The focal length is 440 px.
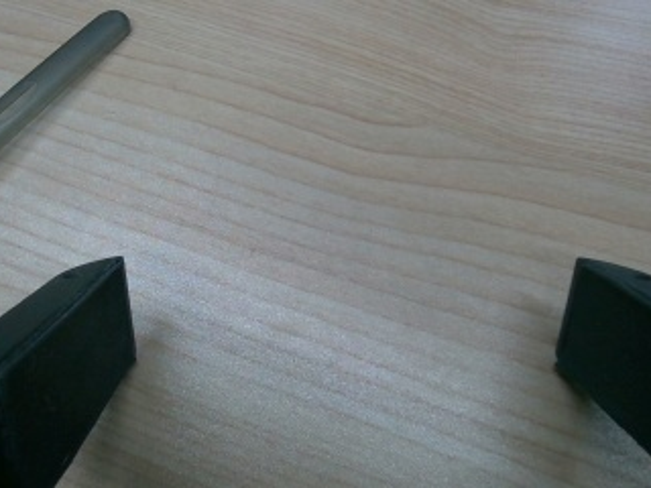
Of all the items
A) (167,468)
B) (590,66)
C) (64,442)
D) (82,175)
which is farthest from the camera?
(590,66)

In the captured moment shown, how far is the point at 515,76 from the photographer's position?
0.437 feet

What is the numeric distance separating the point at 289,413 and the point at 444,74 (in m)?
0.10

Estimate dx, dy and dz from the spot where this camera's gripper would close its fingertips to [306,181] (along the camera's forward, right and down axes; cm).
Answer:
(0.3, -0.9, -2.3)

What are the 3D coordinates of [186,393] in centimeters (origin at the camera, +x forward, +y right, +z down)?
(9.2, -3.0, 3.2)

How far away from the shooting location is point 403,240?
0.11m

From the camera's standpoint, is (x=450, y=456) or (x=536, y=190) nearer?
(x=450, y=456)

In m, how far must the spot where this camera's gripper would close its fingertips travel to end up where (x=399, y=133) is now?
0.04

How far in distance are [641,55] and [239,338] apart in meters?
0.14

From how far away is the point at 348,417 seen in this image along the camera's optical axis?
0.09m

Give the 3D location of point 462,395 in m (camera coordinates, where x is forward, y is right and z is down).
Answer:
(0.094, 0.029, 0.032)

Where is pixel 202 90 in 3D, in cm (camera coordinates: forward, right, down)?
(12.9, -3.6, -4.5)

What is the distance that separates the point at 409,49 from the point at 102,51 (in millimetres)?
95

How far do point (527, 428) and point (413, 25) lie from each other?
11.9 cm

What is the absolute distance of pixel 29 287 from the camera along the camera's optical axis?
10.1cm

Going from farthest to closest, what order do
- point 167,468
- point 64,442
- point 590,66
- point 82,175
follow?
1. point 590,66
2. point 82,175
3. point 167,468
4. point 64,442

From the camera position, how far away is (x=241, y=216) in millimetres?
111

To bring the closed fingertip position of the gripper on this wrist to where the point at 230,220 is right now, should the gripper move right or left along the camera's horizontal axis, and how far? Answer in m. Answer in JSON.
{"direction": "left", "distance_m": 0.027}

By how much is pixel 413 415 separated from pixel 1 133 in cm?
12.6

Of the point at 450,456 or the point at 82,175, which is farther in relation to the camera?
the point at 82,175

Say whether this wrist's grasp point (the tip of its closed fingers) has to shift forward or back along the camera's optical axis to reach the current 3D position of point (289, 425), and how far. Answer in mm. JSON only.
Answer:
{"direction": "back", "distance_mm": 22}

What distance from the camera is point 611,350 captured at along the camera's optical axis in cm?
7.5

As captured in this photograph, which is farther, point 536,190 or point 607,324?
point 536,190

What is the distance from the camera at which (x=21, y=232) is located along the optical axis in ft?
0.35

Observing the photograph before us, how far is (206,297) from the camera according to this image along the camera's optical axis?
0.333 feet

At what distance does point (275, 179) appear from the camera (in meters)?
0.12

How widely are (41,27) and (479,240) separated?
0.15 m
